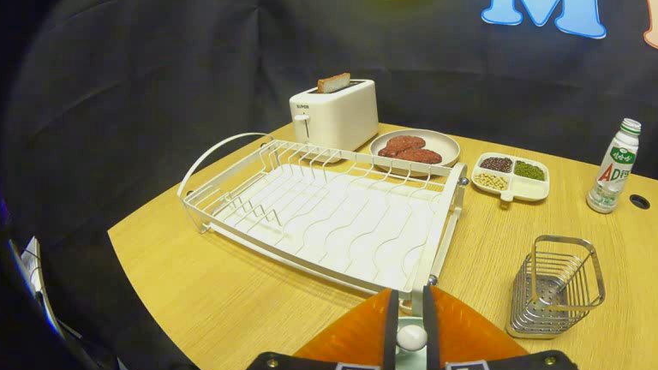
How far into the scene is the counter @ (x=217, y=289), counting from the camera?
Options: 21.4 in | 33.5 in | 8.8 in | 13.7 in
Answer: 13.7 in
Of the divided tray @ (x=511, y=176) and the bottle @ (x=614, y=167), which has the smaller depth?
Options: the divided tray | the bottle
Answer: the bottle
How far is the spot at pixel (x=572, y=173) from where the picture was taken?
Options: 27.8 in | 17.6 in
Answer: 17.6 in
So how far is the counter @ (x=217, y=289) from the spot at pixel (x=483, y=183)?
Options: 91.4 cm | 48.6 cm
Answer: 48.6 cm
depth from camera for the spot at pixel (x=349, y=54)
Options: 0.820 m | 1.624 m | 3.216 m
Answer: 0.820 m
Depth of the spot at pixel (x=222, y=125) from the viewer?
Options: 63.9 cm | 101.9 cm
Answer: 101.9 cm
